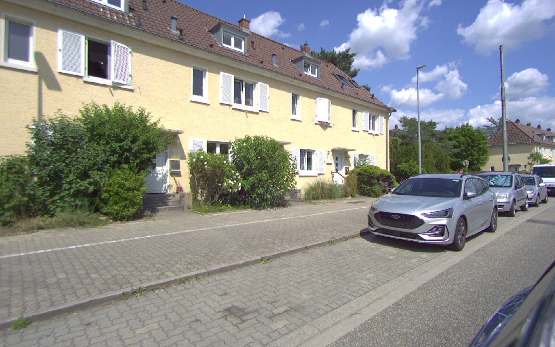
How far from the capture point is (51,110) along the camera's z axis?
874 cm

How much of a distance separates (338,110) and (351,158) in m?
3.13

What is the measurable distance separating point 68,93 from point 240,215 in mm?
6575

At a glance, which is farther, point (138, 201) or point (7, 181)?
point (138, 201)

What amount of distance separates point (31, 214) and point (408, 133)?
49102mm

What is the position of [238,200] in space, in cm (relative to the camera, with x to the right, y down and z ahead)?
(-140, 116, 1140)

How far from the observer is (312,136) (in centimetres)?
1627

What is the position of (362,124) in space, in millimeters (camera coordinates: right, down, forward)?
(6081, -2989, 19637)

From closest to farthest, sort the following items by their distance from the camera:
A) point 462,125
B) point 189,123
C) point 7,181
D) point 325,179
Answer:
point 7,181, point 189,123, point 325,179, point 462,125

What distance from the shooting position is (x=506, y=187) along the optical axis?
10150 millimetres

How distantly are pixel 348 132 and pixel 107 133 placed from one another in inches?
559

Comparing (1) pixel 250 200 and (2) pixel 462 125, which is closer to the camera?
(1) pixel 250 200

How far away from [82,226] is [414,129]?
49161 millimetres

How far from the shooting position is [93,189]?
25.7ft

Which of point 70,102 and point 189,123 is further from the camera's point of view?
point 189,123

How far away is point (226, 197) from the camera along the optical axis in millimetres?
11435

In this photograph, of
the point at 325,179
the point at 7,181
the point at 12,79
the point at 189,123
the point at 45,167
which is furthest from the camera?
the point at 325,179

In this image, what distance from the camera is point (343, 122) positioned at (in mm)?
18224

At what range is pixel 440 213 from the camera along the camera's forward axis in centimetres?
535

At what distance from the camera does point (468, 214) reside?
5.71m

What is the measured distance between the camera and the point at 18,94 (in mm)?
8254

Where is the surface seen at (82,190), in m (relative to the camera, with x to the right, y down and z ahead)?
(-4.99, 0.51, 7.48)

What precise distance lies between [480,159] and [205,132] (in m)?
52.5
